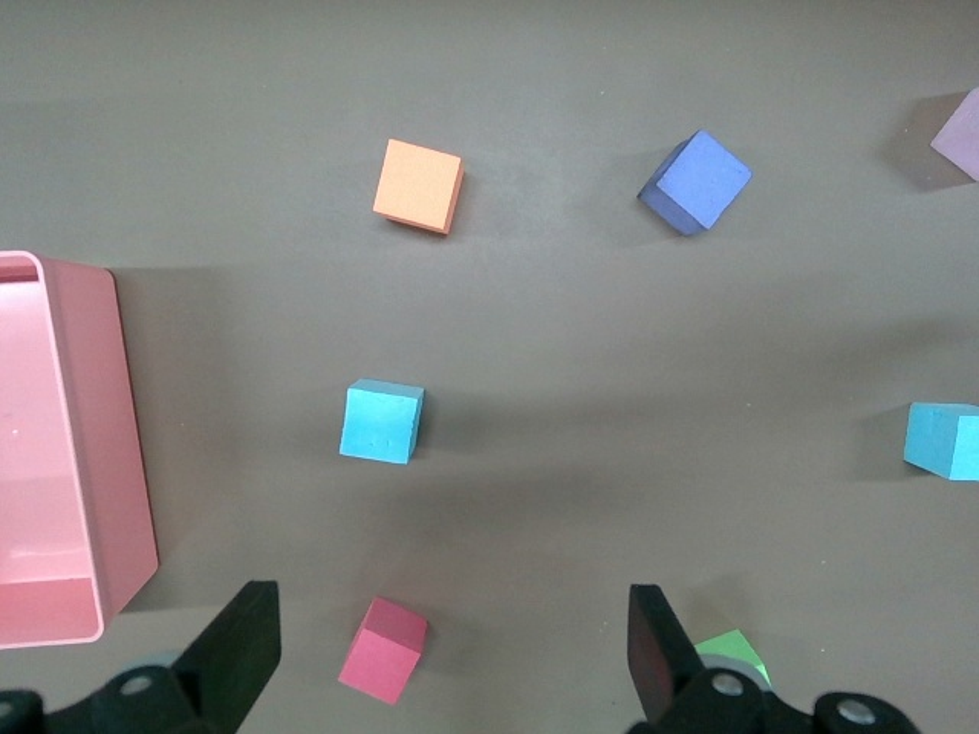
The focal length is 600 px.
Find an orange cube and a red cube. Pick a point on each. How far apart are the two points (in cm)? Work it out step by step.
Orange cube: at (419, 184), depth: about 48.4 cm
Red cube: at (383, 647), depth: about 54.6 cm
Gap in the image plane: about 41.1 cm
Depth gap = 54.6 - 48.4 = 6.2 cm
Total distance = sqrt(gap in the image plane^2 + depth gap^2) = sqrt(41.1^2 + 6.2^2) = 41.6 cm
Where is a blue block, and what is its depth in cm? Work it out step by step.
Position in the image: (380, 422)
Opposite edges: (375, 461), (387, 382)
Size in the image = sqrt((387 - 375)^2 + (461 - 382)^2) = 80 px
True size: about 7.1 cm
Distance from the camera = focal length * true size / size in the image = 600 * 7.1 / 80 = 53.2 cm
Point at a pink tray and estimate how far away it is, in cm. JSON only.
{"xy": [132, 520], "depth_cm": 54.6}
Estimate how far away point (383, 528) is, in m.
0.591
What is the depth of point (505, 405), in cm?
57.5
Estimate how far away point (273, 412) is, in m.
0.571
